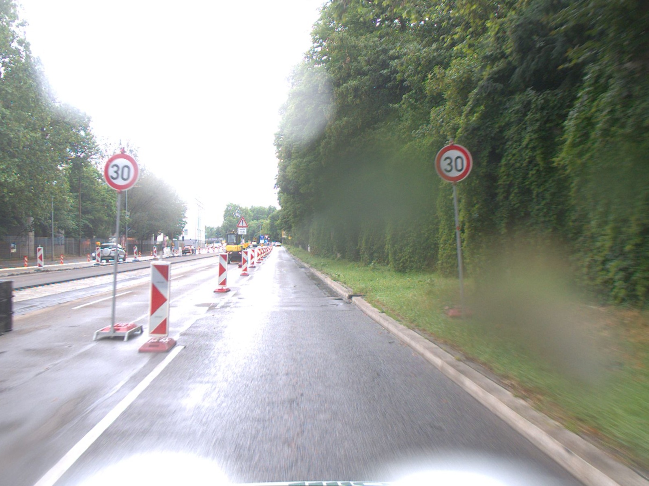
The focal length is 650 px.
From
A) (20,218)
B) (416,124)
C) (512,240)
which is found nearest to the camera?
(512,240)

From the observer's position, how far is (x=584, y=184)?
38.0 ft

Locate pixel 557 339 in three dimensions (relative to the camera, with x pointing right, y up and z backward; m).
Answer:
(2.98, -1.18, -8.50)

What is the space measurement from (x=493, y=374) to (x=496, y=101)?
32.3ft

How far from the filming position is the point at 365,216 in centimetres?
3530

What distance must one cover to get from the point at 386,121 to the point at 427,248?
12.0 meters

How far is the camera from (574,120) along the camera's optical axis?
38.0 feet

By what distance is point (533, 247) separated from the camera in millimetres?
14469

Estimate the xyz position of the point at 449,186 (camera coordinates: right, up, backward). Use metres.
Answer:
(2.46, 1.07, -13.00)

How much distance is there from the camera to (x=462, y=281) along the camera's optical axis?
18045 mm

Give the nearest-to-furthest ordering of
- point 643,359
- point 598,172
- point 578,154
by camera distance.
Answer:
point 643,359 < point 598,172 < point 578,154

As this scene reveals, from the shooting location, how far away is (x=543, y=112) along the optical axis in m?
14.2

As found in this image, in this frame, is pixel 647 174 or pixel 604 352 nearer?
pixel 604 352

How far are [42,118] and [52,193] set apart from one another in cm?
863

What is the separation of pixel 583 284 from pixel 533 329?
2.81m

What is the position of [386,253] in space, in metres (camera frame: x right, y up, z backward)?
(3.11, -0.51, -32.89)

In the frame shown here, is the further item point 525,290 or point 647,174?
point 525,290

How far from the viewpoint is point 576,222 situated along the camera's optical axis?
1346 centimetres

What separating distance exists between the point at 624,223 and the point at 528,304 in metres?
2.57

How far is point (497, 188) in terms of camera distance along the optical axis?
15.2 metres

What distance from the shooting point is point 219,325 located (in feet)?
42.0

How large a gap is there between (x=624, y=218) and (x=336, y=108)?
92.3ft
